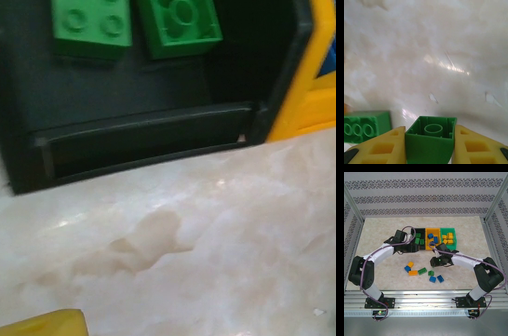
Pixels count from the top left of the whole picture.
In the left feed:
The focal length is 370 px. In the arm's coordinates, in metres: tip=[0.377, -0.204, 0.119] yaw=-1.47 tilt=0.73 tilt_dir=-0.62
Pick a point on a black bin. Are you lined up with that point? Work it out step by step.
Black bin: at (149, 124)
Spot straight below the gripper: (113, 277)
Gap right in the picture: about 0.000 m
Gap up in the picture: about 0.066 m
Picture right, in the arm's axes = (cos(yaw), sin(yaw)) = (cos(-1.47), sin(-1.47)) = (0.101, -0.995)
Picture up, in the arm's axes = (-sin(yaw), cos(yaw)) = (0.995, 0.101)
Move = gap right * picture right + gap up * picture up = 0.000 * (0.101, -0.995) + 0.066 * (0.995, 0.101) = (0.066, 0.007) m
New position = tip + move = (0.377, -0.204) + (0.066, 0.007) = (0.443, -0.197) m
Length of the move = sqrt(0.066^2 + 0.007^2) = 0.066 m
Lined up (within 0.02 m)? 0.066 >= 0.02, so no
